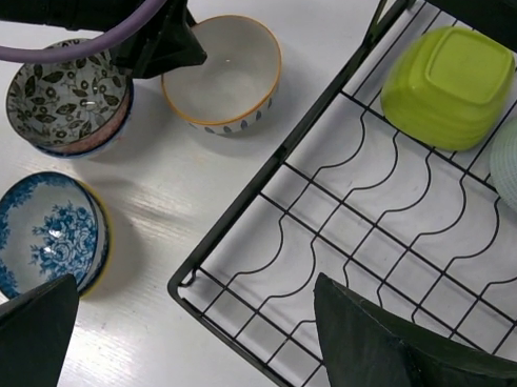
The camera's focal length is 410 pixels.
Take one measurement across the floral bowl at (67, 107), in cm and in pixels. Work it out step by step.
Actual span ≈ 11.6 cm
Opposite edges: (7, 117), (132, 97)
Span in the image = √((132 - 7)² + (117 - 97)²) = 127 px
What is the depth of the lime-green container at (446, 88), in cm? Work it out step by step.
Actual span ≈ 9.5 cm
Opposite edges: (398, 61), (500, 112)
Span in the image = √((500 - 398)² + (112 - 61)²) = 114 px
Depth = focal length · actual span / span in the image = 410 · 9.5 / 114 = 34.2 cm
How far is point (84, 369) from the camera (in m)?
0.403
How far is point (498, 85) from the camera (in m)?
0.331
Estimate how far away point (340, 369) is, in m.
0.119
